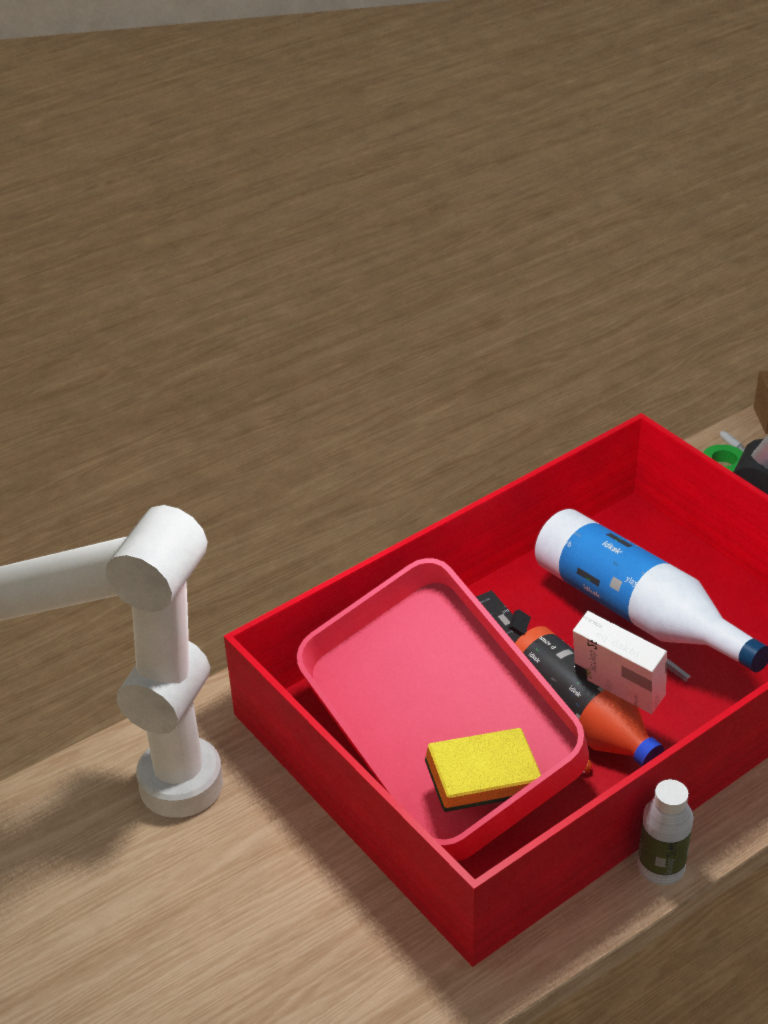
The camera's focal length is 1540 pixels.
Which one is deeper in the image, the bottle seen at <640, 587> or the point at <624, 495>? Answer in a sentence. Answer: The point at <624, 495> is further.
Can you tell me whether the point at <378, 688> or the point at <527, 861> is closer to the camera? Answer in a sentence. Answer: It's the point at <527, 861>.
Give me the depth of the block seen at <519, 622>. No need to be exact. Tell me briefly. Answer: Approximately 1.6 m.
Tell me the distance from the viewpoint to the box seen at <620, 662>. No need to be exact. Tell me briefly. Answer: Maybe 1.5 m.
Camera-to-point at <518, 878> range? No need to be exact. Tell me briefly. Answer: 1.4 m.
